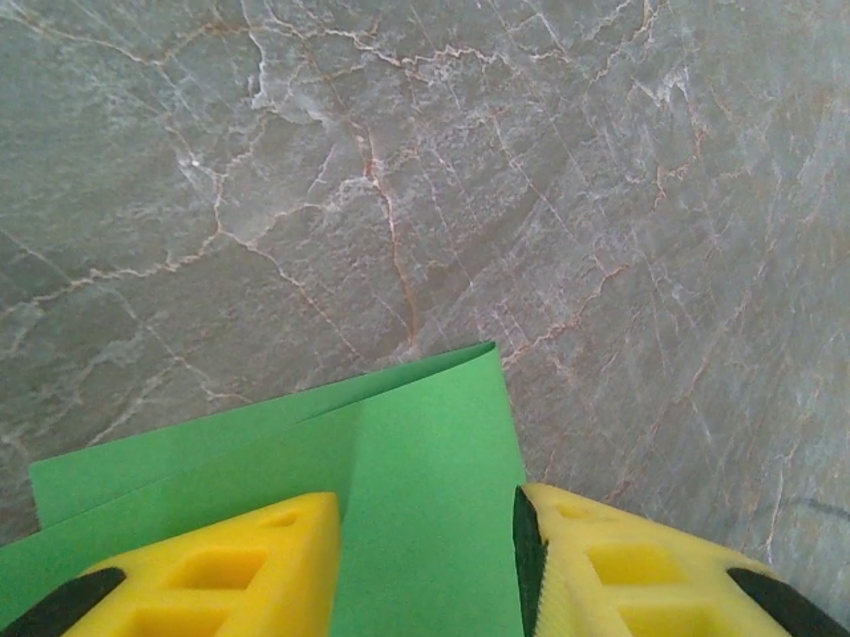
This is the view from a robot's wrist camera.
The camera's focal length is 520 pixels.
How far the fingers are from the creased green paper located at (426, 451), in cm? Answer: 1.8
